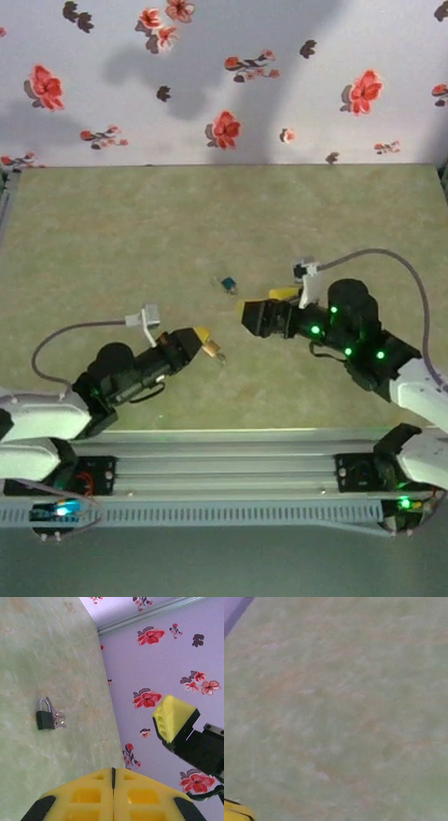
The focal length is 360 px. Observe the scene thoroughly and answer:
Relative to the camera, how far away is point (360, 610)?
1.583ft

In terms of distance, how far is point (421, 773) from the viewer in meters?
0.321

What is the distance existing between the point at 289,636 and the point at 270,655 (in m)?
0.042

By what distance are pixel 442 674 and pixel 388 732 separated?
0.077 meters

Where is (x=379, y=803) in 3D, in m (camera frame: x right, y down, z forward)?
(0.036, 0.081, 0.329)

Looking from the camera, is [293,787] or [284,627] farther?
[284,627]

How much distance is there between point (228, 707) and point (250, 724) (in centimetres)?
7.6

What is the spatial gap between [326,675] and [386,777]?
0.166m

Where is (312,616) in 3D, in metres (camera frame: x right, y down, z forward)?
(-0.036, -0.140, 0.542)

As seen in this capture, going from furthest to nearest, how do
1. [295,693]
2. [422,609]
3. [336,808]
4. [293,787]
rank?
1. [295,693]
2. [422,609]
3. [293,787]
4. [336,808]

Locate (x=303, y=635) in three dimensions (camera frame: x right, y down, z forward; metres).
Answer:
(-0.048, -0.108, 0.527)

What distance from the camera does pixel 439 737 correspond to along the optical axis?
0.328m

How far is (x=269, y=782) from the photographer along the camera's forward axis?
16.36 inches

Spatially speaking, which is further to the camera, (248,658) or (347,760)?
(248,658)

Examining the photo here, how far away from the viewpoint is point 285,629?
22.32 inches

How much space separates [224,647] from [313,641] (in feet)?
0.771

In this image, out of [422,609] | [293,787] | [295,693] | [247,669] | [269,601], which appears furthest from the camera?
[269,601]

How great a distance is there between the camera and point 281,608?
61.1 centimetres

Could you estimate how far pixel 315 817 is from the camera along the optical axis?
358mm

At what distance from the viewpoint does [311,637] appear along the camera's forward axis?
51.5 cm

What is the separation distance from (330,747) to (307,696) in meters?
0.090

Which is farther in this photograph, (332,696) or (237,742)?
(237,742)

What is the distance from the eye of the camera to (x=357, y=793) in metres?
0.345
